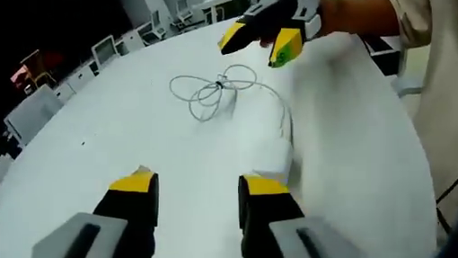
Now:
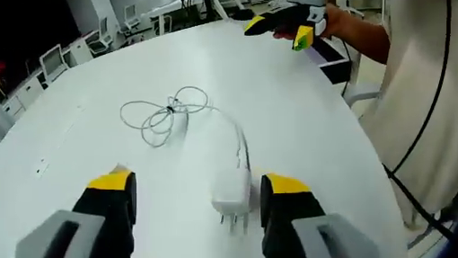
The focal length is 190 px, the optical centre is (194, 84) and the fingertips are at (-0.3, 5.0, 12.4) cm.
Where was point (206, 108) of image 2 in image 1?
[254, 85]
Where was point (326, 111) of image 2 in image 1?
[372, 94]
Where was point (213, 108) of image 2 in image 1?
[262, 85]
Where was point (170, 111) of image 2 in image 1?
[218, 86]
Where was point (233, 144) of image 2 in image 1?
[279, 118]
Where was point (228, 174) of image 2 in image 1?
[268, 149]
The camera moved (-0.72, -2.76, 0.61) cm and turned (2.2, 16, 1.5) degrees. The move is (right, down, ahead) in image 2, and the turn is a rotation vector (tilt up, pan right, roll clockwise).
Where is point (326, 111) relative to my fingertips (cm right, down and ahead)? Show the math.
Same point in image 1: (372, 94)
Lens distortion: too large to triangulate
Depth ≈ 22.4 cm
Right of the camera ≈ 19.0 cm
Down from the camera ≈ 4.0 cm
From the fingertips = (right, down, depth) - fingertips = (19.0, 4.0, 22.4) - (-0.3, 5.0, 12.4) = (19.3, -1.0, 10.0) cm
Between the fingers? no
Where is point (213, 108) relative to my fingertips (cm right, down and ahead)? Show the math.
Same point in image 1: (262, 85)
Lens distortion: small
Without the rotation = (262, 85) rotated by (-2.2, -16, -1.5) degrees = (206, 91)
Parallax in y = 91 - 108 = -17 px
Pixels from centre = 91 - 84 = 7 px
Depth = (focal length × move down - pixels from centre × move ahead) / parallax = (190 × (-2.76) - 7 × 0.61) / (-17) = (-524.4 - 4.27) / (-17) = -528.67 / (-17) = 31.1 cm
Right of the camera = (x - centre x) × depth / focal length = (213 - 194) × 31.1 / 190 = 3.1 cm
Down from the camera = (y - centre y) × depth / focal length = (108 - 84) × 31.1 / 190 = 3.9 cm
From the fingertips = (right, down, depth) - fingertips = (3.1, 3.9, 31.1) - (-0.3, 5.0, 12.4) = (3.4, -1.1, 18.7) cm
Between the fingers? no
